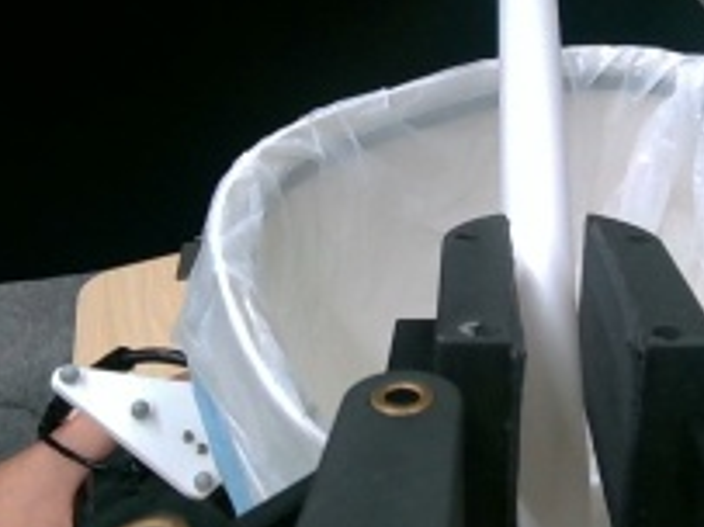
**Question:** pixel (95, 182) further than 6.3 feet from cam
**Answer:** nope

**Question:** What's the distance from my viewpoint to pixel (53, 324)?
**Answer:** 5.3 feet

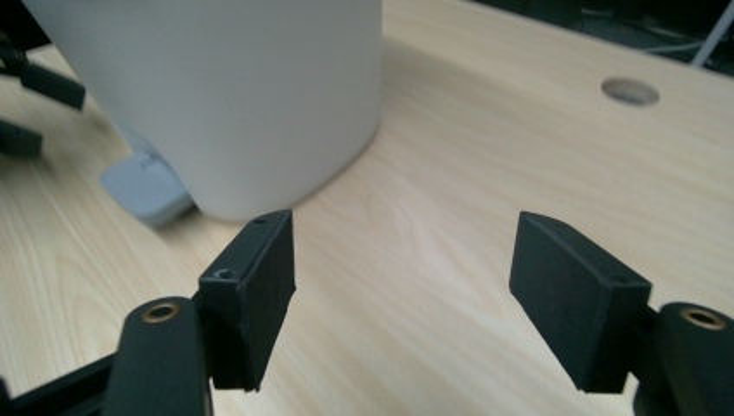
**Question:** pixel (385, 387) further than 0.3 feet from cam
**Answer:** yep

**Question:** What's the distance from my viewpoint to pixel (198, 118)?
**Answer:** 0.6 feet

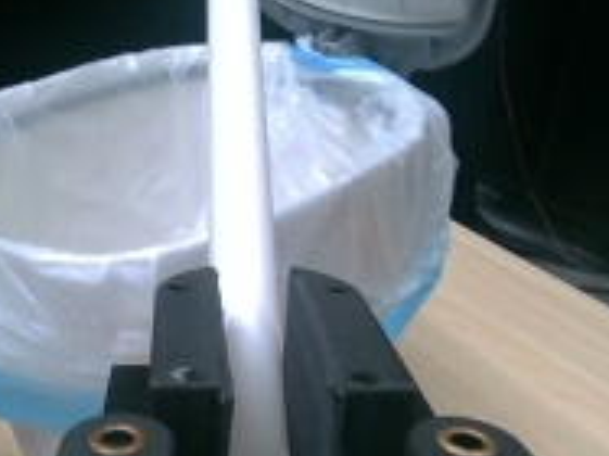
**Question:** pixel (392, 236) further than 2 feet from cam
**Answer:** nope

**Question:** What's the distance from my viewpoint to pixel (330, 197)?
**Answer:** 0.8 feet

